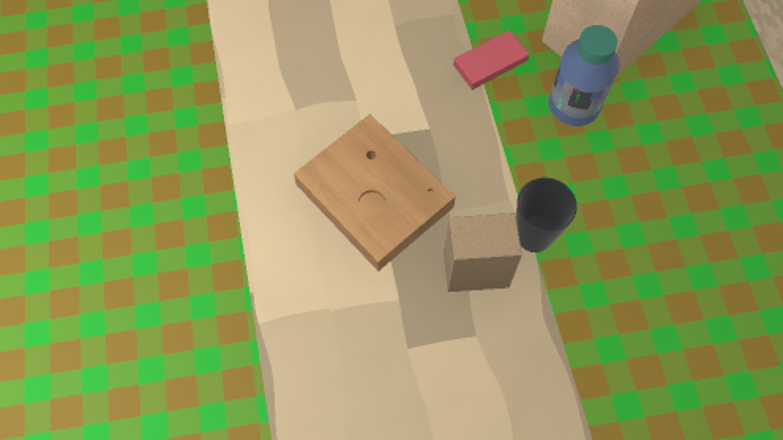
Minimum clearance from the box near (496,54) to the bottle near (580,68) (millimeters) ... 36
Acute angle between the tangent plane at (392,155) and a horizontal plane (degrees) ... 0
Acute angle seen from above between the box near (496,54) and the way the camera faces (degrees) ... 58
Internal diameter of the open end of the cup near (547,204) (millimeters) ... 43
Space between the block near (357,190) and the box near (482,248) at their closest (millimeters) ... 24
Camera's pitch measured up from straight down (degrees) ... 23
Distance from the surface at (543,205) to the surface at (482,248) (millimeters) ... 96
